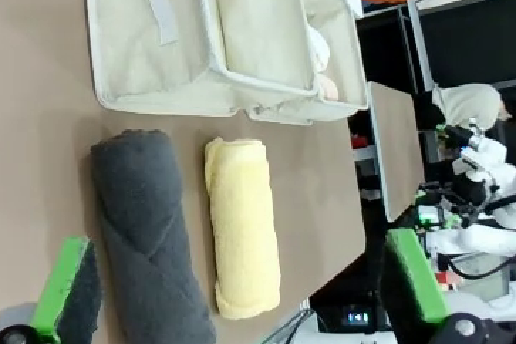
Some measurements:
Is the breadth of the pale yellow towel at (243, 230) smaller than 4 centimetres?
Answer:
no
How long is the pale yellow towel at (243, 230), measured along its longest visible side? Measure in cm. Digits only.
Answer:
21
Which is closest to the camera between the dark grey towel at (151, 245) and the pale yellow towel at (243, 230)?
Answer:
dark grey towel
